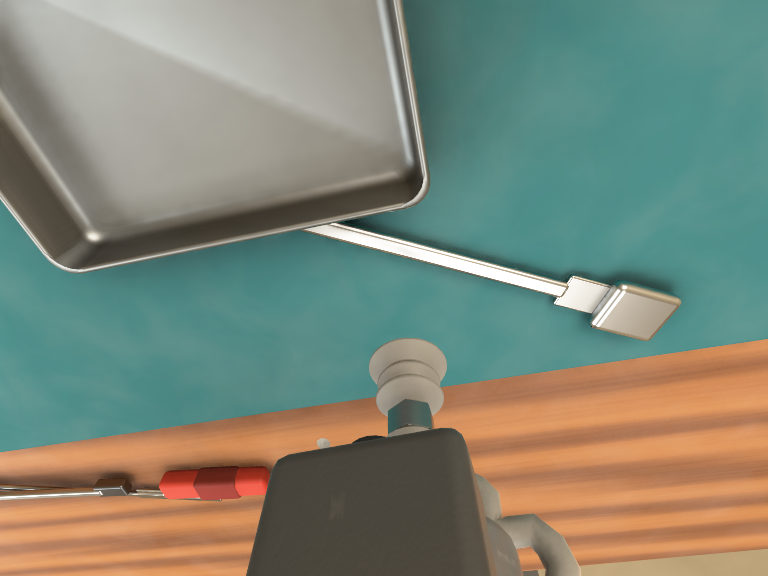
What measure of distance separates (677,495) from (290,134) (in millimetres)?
371

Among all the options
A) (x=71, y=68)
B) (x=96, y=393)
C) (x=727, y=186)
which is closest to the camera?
(x=71, y=68)

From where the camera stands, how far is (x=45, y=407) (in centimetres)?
24.8

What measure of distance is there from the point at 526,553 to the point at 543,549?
1.165 ft

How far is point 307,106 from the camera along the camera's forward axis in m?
0.150

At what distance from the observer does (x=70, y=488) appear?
0.294m

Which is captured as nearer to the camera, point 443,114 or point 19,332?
point 443,114

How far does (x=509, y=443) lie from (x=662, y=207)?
0.175 m

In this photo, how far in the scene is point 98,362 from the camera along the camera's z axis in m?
0.227

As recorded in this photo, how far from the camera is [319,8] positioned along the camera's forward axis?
13.3cm

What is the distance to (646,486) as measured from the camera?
30.7 cm

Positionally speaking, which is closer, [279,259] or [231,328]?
[279,259]

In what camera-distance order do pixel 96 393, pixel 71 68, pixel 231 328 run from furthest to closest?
pixel 96 393, pixel 231 328, pixel 71 68

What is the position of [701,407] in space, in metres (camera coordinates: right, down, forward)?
(0.197, 0.074, 0.257)

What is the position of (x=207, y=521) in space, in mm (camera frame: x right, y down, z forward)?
(-143, 189, 336)

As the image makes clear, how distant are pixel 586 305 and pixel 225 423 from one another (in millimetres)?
224

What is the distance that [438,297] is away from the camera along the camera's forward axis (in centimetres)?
20.2

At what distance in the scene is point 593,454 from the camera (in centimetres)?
28.5

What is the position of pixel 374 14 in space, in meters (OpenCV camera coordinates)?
(-0.003, -0.089, 0.134)

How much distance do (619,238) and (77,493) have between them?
14.79 inches

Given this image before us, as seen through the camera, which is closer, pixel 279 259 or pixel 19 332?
pixel 279 259

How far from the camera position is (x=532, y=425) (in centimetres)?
26.7

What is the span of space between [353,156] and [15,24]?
117 mm
